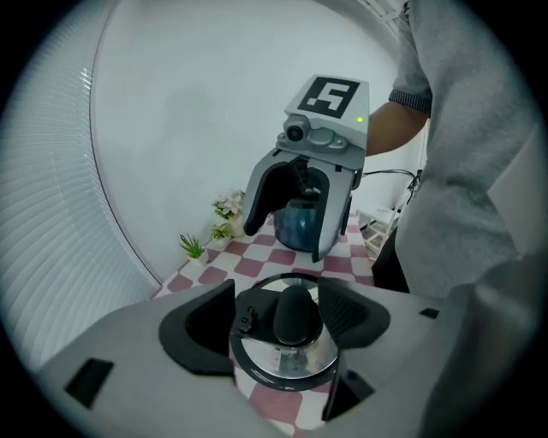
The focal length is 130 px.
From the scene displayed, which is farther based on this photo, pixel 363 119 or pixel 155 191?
pixel 155 191

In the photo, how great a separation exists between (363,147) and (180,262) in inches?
34.21

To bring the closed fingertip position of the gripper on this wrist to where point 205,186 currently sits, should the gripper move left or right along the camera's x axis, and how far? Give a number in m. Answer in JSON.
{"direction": "left", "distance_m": 0.386}

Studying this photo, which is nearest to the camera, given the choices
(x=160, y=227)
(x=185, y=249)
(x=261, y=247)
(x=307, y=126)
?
(x=307, y=126)

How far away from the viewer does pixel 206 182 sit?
63.6 centimetres

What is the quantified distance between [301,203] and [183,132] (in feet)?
2.19

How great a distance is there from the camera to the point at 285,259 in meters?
0.39

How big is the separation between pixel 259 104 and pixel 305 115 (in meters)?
0.69

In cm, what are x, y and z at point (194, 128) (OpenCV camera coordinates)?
(-39.4, -43.2, 50.3)

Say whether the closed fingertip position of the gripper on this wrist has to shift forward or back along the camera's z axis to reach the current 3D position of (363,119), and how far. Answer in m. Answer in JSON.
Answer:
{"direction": "back", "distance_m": 0.026}

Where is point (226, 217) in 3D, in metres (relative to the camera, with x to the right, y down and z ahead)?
(-0.196, 0.006, 0.504)

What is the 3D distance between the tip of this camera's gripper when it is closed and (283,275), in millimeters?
212

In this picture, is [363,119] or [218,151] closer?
[363,119]

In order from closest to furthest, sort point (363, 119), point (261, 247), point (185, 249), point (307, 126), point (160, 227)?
1. point (363, 119)
2. point (307, 126)
3. point (185, 249)
4. point (261, 247)
5. point (160, 227)

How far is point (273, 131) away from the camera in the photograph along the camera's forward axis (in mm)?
659

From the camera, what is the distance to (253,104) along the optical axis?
556mm

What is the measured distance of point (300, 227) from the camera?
0.37 meters

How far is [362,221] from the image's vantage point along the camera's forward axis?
1.44m

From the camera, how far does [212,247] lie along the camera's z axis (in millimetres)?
471

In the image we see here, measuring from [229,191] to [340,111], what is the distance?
0.45 meters

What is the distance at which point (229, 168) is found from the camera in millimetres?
656

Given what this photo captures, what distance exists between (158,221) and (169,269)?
0.27 metres

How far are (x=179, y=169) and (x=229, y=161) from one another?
264mm

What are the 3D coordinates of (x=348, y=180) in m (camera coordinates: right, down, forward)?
(0.069, -0.034, 0.110)

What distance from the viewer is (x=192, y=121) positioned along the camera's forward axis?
0.48m

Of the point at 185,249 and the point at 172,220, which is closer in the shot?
the point at 185,249

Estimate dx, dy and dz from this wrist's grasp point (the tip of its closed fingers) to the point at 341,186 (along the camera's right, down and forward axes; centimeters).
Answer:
(5.4, -8.2, 0.1)
